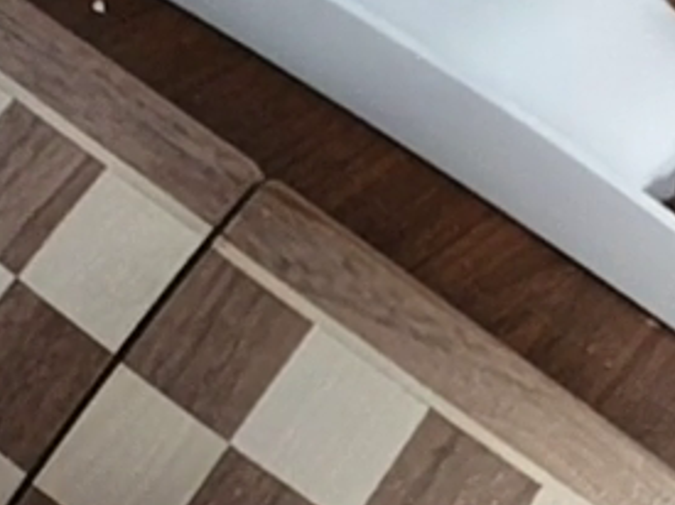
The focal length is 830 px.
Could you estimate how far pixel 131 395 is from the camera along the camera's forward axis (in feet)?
0.539

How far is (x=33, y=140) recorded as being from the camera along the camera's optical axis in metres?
0.178

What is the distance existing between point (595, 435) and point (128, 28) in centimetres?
15.9

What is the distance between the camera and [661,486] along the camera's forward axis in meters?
0.172

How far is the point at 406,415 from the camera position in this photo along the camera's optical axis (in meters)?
0.170

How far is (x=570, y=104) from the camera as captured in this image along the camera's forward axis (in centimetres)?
22.2

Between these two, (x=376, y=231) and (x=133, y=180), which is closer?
(x=133, y=180)

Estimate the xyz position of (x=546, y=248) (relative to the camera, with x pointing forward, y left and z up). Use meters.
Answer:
(0.212, -0.054, 0.001)

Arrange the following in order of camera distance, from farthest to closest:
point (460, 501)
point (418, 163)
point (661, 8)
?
1. point (661, 8)
2. point (418, 163)
3. point (460, 501)

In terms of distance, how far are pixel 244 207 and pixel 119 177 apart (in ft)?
0.094

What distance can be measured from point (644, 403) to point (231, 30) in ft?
0.480

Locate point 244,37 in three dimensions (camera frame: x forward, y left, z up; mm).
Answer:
(213, 25, 56)

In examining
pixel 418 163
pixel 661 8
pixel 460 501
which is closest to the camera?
pixel 460 501

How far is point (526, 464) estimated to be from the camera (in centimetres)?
17.0

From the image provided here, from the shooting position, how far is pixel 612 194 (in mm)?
178

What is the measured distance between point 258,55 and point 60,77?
2.21 inches

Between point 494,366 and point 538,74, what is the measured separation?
9.2 centimetres

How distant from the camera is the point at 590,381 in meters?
0.203

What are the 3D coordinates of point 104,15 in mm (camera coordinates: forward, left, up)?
(217, 65, 65)

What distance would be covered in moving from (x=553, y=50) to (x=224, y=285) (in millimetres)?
119

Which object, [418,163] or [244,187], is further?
[418,163]

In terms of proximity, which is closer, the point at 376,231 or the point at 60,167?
the point at 60,167

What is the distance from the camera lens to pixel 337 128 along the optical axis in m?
0.215
